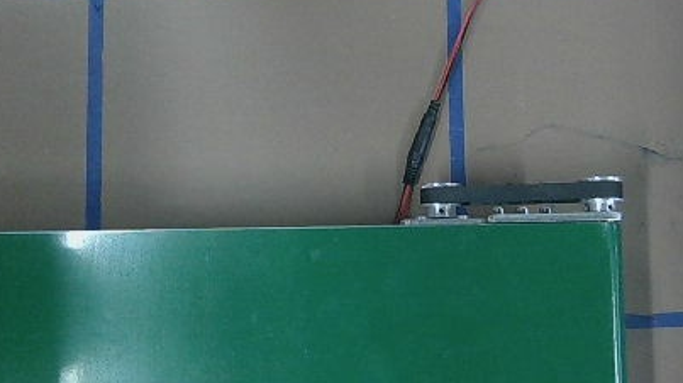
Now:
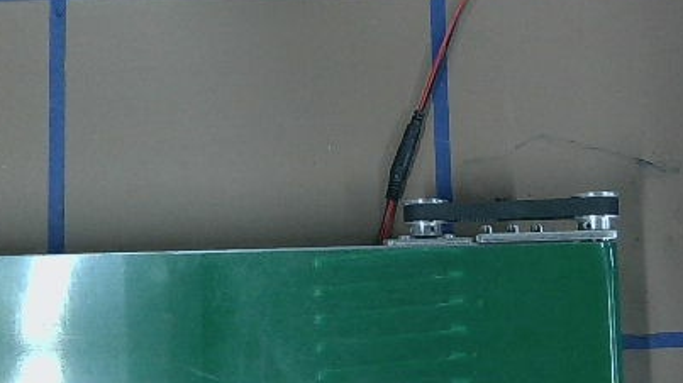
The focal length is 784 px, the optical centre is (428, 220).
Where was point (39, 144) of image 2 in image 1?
[78, 129]
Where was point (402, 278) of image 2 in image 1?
[417, 256]
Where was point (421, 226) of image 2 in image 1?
[436, 207]
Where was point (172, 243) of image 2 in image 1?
[201, 223]
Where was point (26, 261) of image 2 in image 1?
[68, 236]
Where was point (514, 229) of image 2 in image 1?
[524, 211]
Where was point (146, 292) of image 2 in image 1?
[179, 266]
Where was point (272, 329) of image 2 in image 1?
[295, 302]
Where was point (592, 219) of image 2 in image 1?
[597, 202]
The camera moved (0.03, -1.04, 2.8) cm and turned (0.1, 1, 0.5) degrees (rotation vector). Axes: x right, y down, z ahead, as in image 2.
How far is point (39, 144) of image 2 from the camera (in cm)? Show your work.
Same point in image 1: (78, 129)
Lens distortion: small
Corrected for the turn = (78, 129) rotated by (-0.1, -1, -0.5) degrees = (61, 133)
Shift in x = 61 - 39 = 22 px
Pixels from centre = 61 - 428 = -367 px
Depth = (focal length * move right - pixels from centre * move ahead) / shift = (784 * 0.03 - (-367) * 2.8) / 22 = (23.52 - (-1027.6)) / 22 = 1051.12 / 22 = 47.8 cm
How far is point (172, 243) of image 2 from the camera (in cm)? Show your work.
Same point in image 1: (201, 223)
Lens distortion: small
Corrected for the turn = (201, 223) rotated by (-0.1, -1, -0.5) degrees = (186, 226)
Shift in y = 226 - 243 = -17 px
Pixels from centre = 226 - 220 = 6 px
Depth = (focal length * move down - pixels from centre * move ahead) / shift = (784 * (-1.04) - 6 * 2.8) / (-17) = (-815.36 - 16.8) / (-17) = -832.16 / (-17) = 49.0 cm
